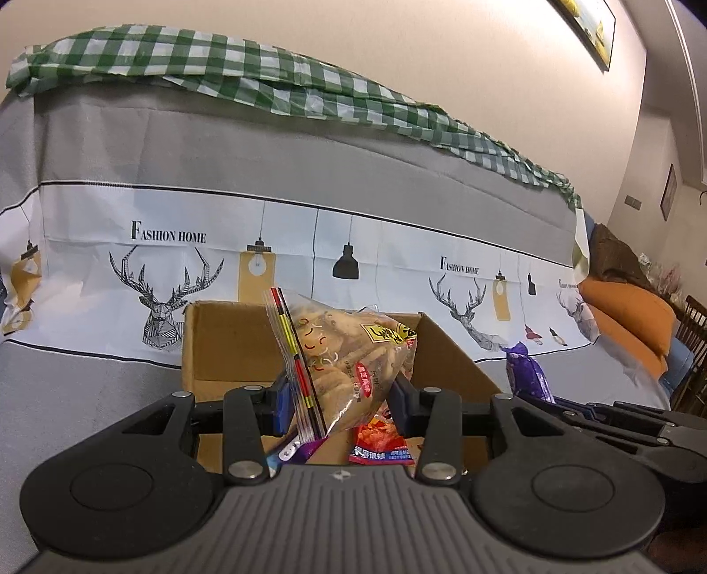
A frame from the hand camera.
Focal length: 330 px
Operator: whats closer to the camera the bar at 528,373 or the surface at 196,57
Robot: The bar at 528,373.
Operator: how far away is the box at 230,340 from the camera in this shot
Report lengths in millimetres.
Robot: Roughly 315 mm.
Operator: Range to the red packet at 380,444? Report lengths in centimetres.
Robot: Roughly 31.2 cm.
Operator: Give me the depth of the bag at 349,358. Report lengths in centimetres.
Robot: Roughly 13.4 cm.
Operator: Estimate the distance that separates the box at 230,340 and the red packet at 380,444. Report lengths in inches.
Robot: Roughly 7.3 in.
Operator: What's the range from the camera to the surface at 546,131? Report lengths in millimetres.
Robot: Roughly 929 mm.
